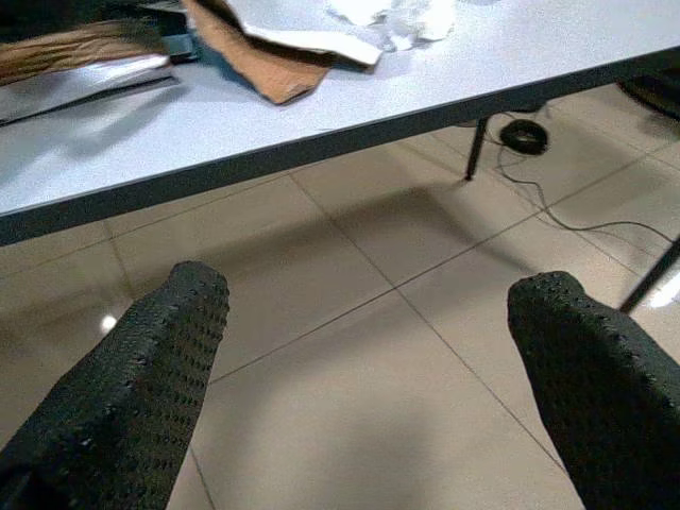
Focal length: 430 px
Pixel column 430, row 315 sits 97.0 centimeters from the camera.
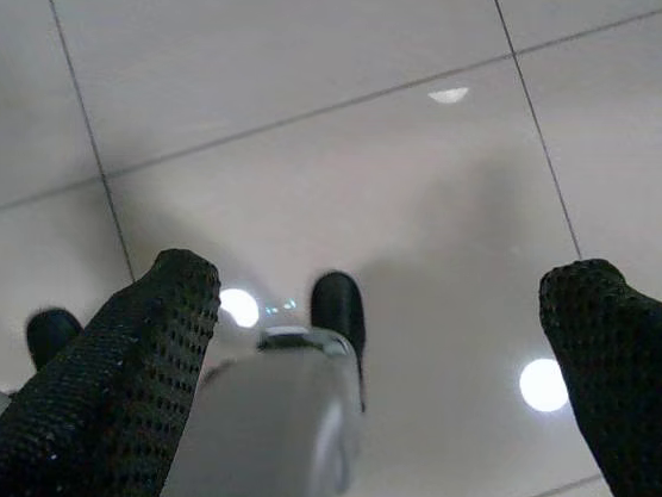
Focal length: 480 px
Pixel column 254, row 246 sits 60.6 centimeters from the camera.
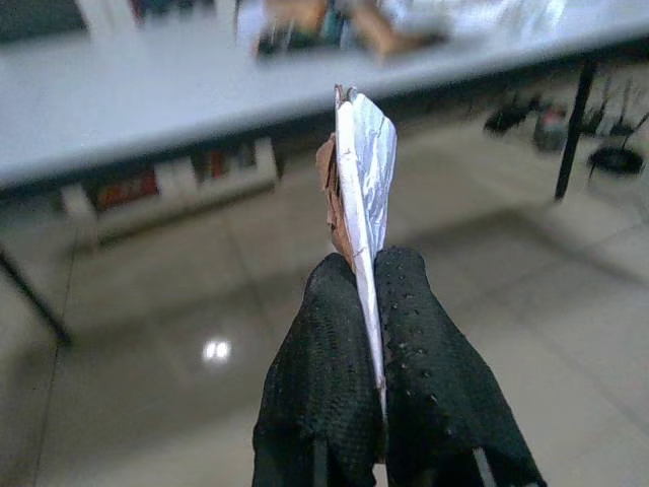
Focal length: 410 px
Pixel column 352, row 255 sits 8.0 centimeters from the camera.
